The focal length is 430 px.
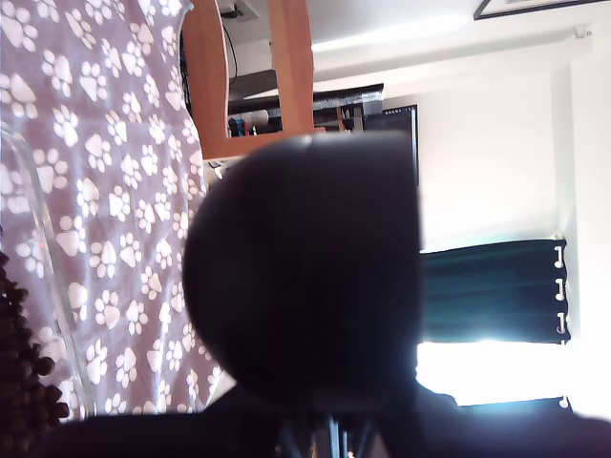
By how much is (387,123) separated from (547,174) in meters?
1.232

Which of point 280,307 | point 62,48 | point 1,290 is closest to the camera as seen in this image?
point 280,307

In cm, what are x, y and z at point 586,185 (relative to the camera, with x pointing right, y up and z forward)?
(181.2, 32.0, 286.5)

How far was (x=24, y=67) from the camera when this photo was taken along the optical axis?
0.306 m

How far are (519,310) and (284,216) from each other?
3.714m

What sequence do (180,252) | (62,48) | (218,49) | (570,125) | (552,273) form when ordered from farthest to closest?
(552,273) → (570,125) → (218,49) → (180,252) → (62,48)

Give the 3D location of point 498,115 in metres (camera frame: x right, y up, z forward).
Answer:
(1.277, 0.809, 2.970)

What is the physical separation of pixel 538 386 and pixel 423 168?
1944 millimetres

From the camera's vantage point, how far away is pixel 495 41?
2.370 meters

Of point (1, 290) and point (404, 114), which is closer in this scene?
point (1, 290)

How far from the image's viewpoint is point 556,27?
2.325 metres

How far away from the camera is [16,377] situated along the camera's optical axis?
223 mm

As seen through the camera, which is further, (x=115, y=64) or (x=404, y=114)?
(x=404, y=114)

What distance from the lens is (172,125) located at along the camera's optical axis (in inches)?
20.22

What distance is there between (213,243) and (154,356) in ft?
1.320

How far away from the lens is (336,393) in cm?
6.3

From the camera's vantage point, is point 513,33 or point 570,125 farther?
point 570,125

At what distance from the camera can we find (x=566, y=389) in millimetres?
3351

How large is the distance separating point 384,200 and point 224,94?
2.064 ft

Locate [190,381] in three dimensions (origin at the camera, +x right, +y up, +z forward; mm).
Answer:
(-137, -166, 489)

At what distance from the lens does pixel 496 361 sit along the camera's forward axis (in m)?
3.434

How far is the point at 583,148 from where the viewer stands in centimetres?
281.8
